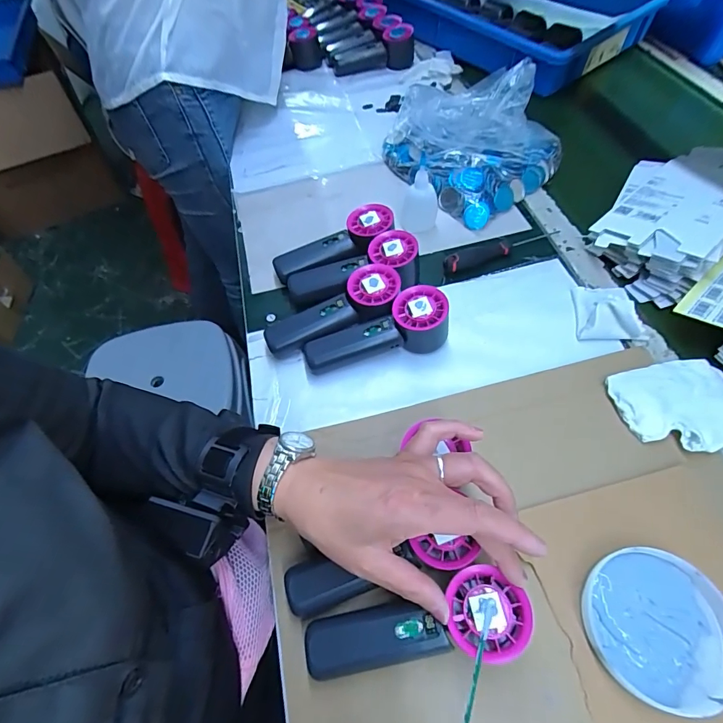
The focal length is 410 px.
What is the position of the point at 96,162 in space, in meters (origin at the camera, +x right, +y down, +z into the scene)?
(-1.068, -0.804, 1.700)

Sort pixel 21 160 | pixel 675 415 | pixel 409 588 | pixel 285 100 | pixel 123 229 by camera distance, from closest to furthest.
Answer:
pixel 409 588, pixel 675 415, pixel 285 100, pixel 21 160, pixel 123 229

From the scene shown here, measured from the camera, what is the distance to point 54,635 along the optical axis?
17.5 cm

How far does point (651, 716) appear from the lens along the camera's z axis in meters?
0.279

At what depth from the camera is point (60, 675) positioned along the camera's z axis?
173 mm

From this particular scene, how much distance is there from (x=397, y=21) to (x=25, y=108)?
1.348m

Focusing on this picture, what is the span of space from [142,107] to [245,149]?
155 mm

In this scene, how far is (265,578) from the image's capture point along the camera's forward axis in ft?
1.288

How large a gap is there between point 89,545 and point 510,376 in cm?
37.4

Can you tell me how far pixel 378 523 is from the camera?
25.5 cm

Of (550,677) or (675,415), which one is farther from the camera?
(675,415)

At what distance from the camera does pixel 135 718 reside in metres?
0.192

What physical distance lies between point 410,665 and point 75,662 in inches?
9.09

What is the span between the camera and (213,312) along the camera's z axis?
1.102 m

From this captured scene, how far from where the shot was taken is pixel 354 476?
28.2 centimetres

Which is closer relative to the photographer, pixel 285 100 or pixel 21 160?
pixel 285 100

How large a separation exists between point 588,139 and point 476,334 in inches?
24.59

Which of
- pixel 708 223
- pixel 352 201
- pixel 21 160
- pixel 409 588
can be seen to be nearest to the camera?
pixel 409 588

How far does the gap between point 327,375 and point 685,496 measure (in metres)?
0.346

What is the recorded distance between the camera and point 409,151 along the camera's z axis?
2.018 ft

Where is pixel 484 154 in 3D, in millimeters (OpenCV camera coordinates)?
(179, -300, 604)

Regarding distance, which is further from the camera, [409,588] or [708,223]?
[708,223]

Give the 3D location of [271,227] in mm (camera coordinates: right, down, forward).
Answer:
(-127, -188, 589)
